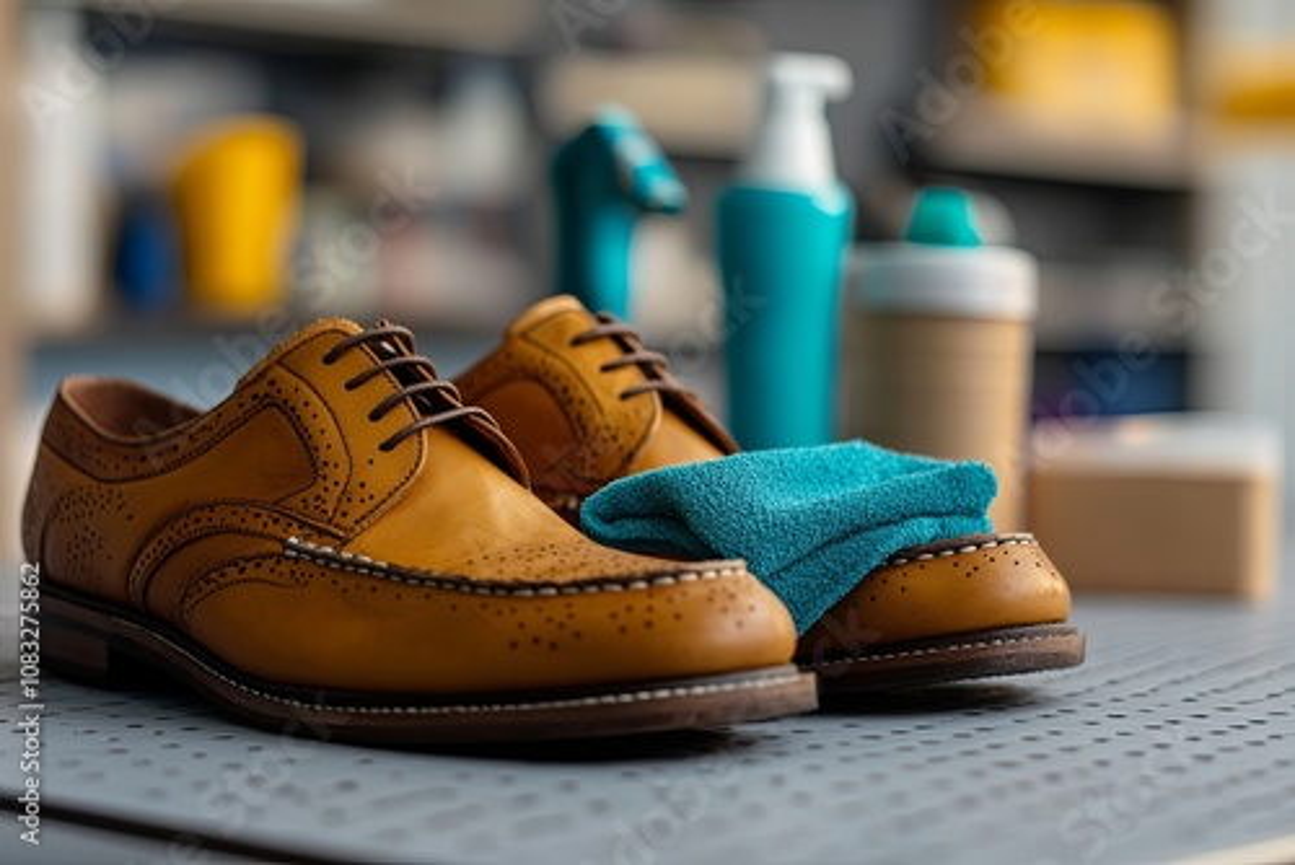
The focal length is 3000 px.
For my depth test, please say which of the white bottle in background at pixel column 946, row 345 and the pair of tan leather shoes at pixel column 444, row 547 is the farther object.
white bottle in background
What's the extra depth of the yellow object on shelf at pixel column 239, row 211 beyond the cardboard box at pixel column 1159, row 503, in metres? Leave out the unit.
1.03
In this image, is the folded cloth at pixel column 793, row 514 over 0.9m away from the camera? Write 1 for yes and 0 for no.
1
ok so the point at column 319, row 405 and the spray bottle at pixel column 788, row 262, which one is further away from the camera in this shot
spray bottle at pixel column 788, row 262
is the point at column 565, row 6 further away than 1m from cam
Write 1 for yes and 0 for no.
1
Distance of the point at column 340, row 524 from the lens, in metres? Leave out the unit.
1.06
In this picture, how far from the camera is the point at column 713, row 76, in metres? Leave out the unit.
2.98
